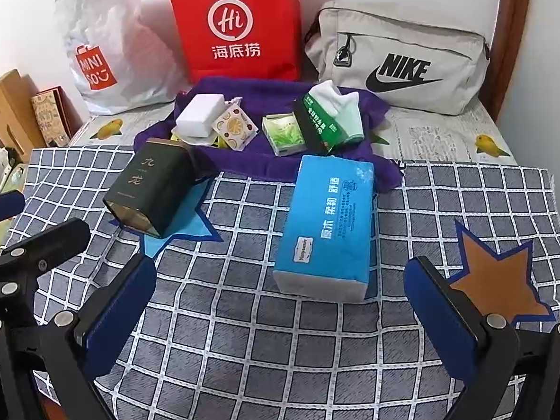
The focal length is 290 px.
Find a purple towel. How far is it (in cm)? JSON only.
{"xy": [264, 97], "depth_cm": 54.1}
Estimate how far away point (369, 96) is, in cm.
47.8
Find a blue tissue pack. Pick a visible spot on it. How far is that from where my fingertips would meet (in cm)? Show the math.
Where the fingertips would meet: pixel (282, 253), depth ≈ 12.9 cm
Blue tissue pack: pixel (322, 253), depth ≈ 25.8 cm
Forward = object depth - fingertip depth = 25.8 - 12.9 = 12.9 cm
Right of the fingertips ≈ 3.8 cm
Down from the fingertips ≈ 3.7 cm
Total distance = √(forward² + right² + down²) = √(12.9² + 3.8² + 3.7²) = 13.9 cm
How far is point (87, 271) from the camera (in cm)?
30.8
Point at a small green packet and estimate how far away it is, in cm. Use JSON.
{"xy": [330, 131], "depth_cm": 41.3}
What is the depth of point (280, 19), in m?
0.467
